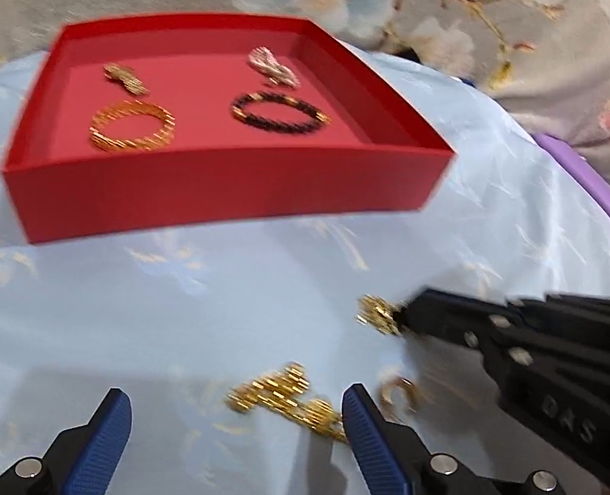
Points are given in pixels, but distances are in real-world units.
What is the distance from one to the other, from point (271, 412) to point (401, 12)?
1.710 feet

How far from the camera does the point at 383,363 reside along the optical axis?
0.153m

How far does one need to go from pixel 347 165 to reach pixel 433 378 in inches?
4.37

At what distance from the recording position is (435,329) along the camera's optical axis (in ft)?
0.504

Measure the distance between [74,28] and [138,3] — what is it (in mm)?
129

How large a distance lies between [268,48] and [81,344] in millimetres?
341

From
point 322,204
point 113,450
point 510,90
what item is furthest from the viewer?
point 510,90

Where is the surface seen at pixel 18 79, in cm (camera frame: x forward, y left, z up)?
(25.9, 26.2, 17.6)

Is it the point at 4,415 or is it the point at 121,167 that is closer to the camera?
the point at 4,415

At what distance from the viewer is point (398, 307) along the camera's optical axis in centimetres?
17.7

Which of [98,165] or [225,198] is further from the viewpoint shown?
[225,198]

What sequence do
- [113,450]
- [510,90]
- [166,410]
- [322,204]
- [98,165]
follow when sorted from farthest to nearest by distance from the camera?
1. [510,90]
2. [322,204]
3. [98,165]
4. [166,410]
5. [113,450]

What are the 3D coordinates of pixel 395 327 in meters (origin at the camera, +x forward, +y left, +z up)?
(0.168, -0.043, -0.036)

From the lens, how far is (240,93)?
29.1 cm

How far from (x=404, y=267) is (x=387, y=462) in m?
0.136

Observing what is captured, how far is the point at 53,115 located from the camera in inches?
8.31

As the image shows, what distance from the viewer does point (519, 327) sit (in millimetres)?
133

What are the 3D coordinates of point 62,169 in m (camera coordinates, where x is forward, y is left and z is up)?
(0.129, 0.097, 0.035)

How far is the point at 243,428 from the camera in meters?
0.117

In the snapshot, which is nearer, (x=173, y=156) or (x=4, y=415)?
(x=4, y=415)

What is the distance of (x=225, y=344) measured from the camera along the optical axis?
5.51 inches

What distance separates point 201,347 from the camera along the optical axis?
136mm

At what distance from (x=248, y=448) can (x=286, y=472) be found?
0.015 meters
